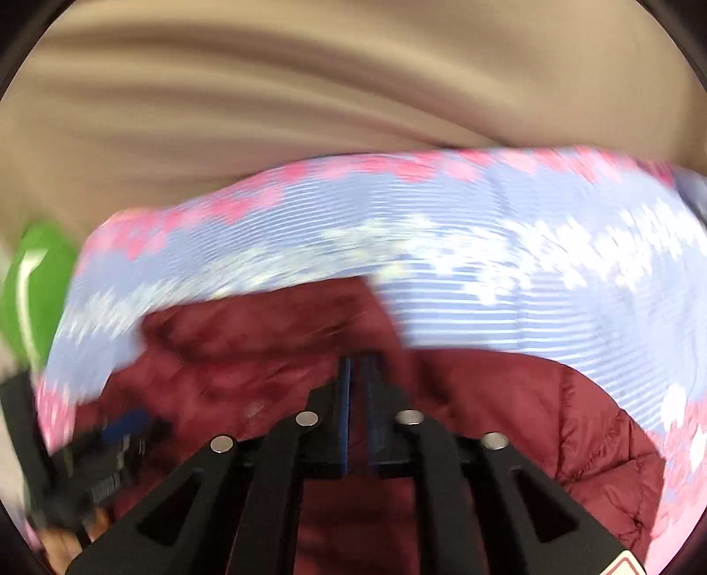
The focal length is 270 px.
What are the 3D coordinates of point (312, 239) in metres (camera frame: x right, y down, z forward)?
(-0.034, -0.046, 0.215)

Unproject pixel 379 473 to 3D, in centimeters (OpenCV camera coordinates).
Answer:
(0.7, 4.9, 6.3)

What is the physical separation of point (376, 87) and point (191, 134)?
0.651 ft

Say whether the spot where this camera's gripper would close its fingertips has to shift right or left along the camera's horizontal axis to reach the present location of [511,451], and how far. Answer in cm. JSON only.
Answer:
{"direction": "right", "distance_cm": 4.3}

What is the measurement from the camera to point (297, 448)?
64mm

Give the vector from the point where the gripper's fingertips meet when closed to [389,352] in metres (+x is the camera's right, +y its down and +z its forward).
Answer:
(0.016, -0.009, 0.003)

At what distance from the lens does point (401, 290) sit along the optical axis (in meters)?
0.174

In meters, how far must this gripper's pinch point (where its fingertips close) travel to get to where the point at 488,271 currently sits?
0.115

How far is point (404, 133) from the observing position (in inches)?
9.28

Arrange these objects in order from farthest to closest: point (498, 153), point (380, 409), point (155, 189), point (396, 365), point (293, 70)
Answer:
1. point (155, 189)
2. point (498, 153)
3. point (293, 70)
4. point (396, 365)
5. point (380, 409)

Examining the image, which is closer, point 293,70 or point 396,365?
point 396,365

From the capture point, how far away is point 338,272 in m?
0.190

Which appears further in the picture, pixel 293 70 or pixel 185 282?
pixel 185 282

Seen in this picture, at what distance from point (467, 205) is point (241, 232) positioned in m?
0.214

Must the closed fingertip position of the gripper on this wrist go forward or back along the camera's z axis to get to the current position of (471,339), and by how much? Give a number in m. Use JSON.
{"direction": "forward", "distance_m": 0.027}

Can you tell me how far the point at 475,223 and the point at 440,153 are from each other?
10.1cm

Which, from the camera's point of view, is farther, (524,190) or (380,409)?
(524,190)

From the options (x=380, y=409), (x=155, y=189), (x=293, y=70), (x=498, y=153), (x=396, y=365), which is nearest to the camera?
(x=380, y=409)

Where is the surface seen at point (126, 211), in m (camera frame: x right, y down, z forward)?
(-0.368, -0.138, 0.309)

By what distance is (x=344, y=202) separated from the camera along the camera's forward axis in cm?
22.6

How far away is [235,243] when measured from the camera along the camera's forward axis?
24.9 centimetres

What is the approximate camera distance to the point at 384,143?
0.816 ft

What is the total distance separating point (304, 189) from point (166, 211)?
0.779 ft

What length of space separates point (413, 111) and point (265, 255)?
193mm

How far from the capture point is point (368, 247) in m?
0.194

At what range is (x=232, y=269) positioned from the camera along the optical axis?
0.229 meters

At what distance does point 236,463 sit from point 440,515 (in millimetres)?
55
